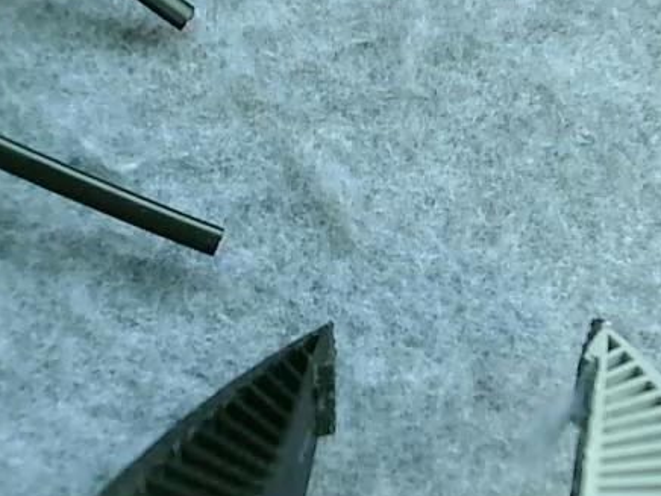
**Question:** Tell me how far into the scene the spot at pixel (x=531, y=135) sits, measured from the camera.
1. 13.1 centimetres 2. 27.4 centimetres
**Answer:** 1. 13.1 centimetres

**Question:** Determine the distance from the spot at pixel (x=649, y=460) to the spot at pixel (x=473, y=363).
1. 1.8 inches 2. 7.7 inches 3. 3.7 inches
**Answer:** 1. 1.8 inches

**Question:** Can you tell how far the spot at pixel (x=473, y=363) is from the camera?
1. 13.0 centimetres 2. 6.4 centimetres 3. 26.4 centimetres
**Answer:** 1. 13.0 centimetres

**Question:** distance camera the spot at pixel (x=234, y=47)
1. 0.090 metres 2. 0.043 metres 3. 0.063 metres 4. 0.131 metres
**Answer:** 4. 0.131 metres

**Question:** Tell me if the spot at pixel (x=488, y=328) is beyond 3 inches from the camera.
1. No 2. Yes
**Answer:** 2. Yes

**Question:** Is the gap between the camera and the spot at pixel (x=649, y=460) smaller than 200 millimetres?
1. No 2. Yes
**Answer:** 2. Yes

